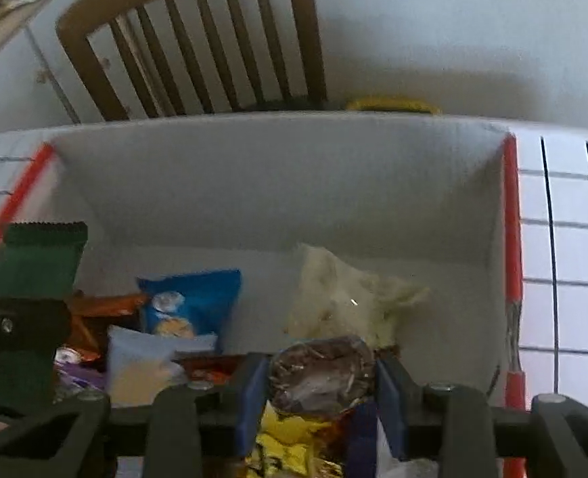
The depth of the surface at 190,294 minus the depth of the surface at 466,167 comes out to 45 millimetres.
Behind the surface at 32,386, at a greater camera distance, sits the surface at 13,271, by 25 millimetres.
The camera depth at the surface at 568,381 is 243 millimetres.
Measured point to point, the surface at 190,294 and the surface at 32,386 are 130 millimetres apart.
The depth of the surface at 178,206 is 320 millimetres.
Between the surface at 178,206 and the surface at 126,250, the distance is 74 millimetres.
